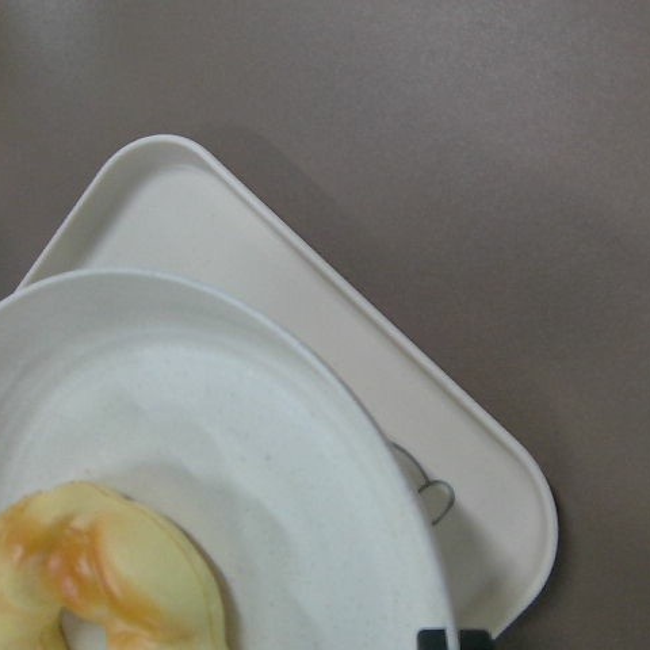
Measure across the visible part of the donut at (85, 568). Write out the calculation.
Real size ≈ 4.2 cm
Edges: (97, 485), (97, 624)
Size in the image = 624 − 485 = 139 px
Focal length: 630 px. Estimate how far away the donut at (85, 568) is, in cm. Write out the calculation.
Distance from the camera = focal length × real size ÷ size in the image = 630 × 4.2 ÷ 139 = 19.0 cm
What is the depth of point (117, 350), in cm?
20.3
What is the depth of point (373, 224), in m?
0.230
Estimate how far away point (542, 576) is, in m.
0.202
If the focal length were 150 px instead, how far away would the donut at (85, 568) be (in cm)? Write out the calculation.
Distance from the camera = focal length × real size ÷ size in the image = 150 × 4.2 ÷ 139 = 4.5 cm
